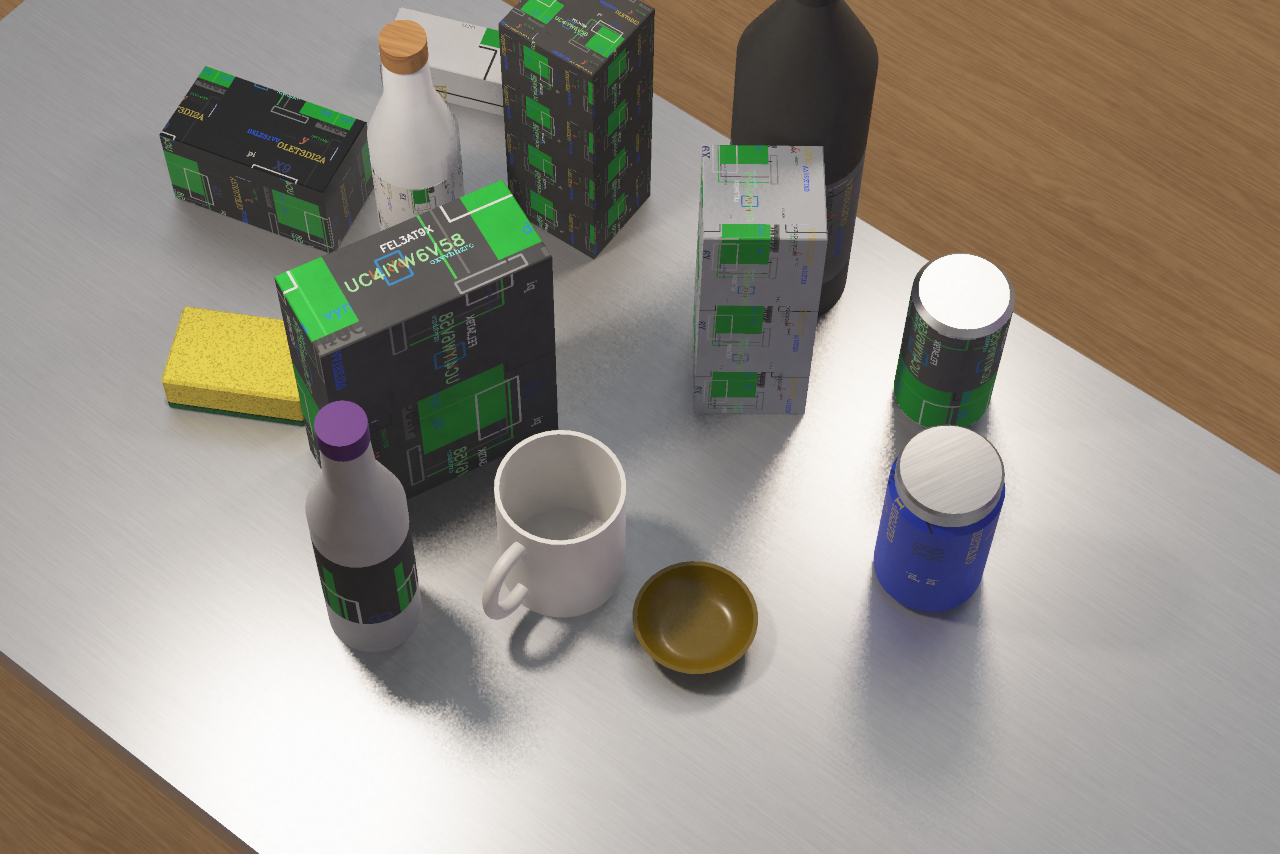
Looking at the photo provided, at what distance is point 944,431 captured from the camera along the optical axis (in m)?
1.471

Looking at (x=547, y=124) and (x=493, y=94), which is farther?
(x=493, y=94)

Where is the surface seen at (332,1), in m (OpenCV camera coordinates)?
(-0.231, -0.320, 1.809)

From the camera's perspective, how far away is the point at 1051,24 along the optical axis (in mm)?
3000

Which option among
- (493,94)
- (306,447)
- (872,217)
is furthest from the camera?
(872,217)

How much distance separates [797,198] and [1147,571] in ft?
1.131

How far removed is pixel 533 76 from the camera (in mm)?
1559

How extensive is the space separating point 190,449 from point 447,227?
0.903 feet

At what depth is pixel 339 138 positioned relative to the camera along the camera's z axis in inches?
64.93

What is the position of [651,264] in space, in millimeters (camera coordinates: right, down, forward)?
(8, -114, 1687)

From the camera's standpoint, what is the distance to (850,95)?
4.806 feet

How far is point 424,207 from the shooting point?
1593 mm

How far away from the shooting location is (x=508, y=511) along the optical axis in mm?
1538

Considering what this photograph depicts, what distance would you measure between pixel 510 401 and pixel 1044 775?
1.352 ft

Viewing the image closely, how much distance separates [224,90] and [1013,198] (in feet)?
4.587

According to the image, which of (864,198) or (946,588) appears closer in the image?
(946,588)

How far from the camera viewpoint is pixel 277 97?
166.7 cm
